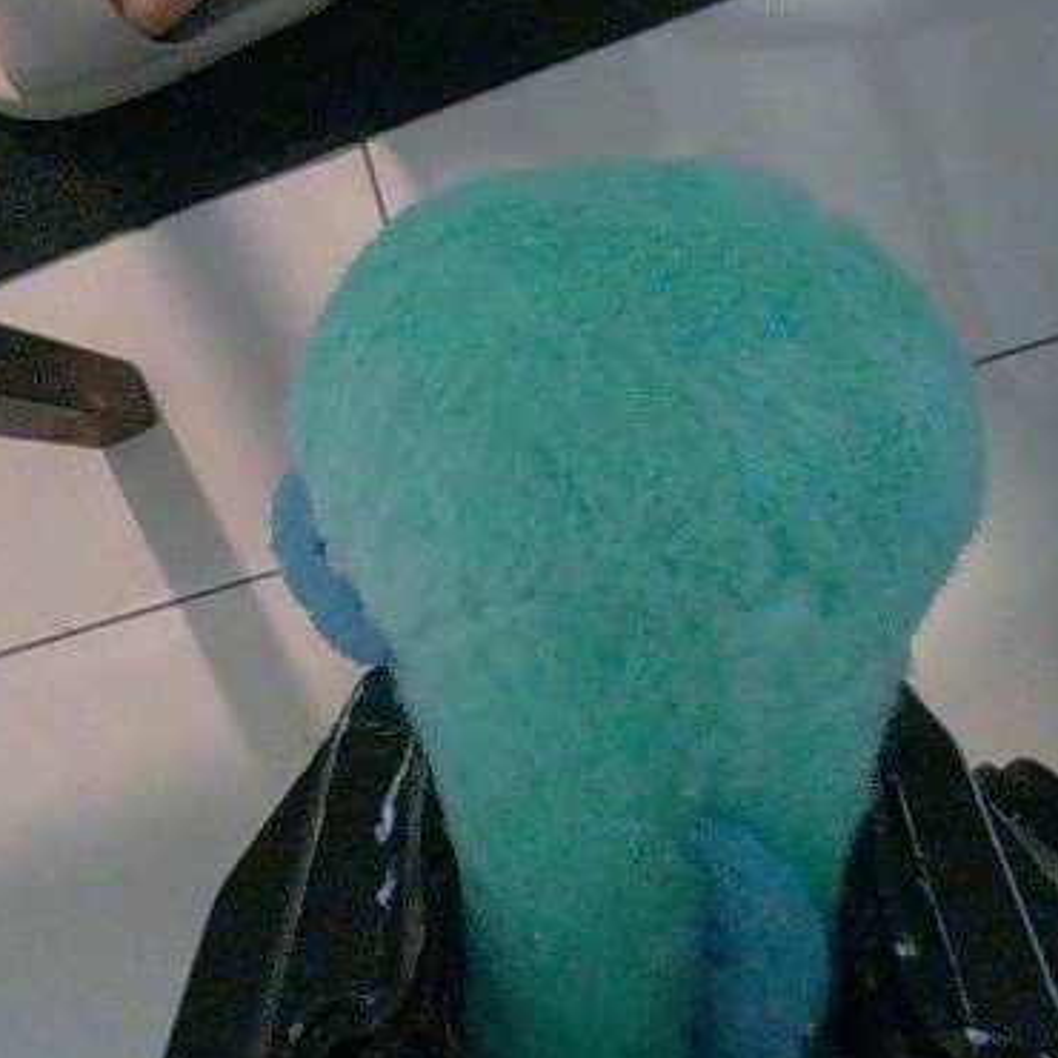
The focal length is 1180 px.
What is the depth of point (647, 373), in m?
0.07
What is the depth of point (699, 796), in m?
0.07
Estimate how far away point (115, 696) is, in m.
0.69
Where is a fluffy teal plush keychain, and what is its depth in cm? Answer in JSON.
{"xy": [636, 481], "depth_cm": 6.9}
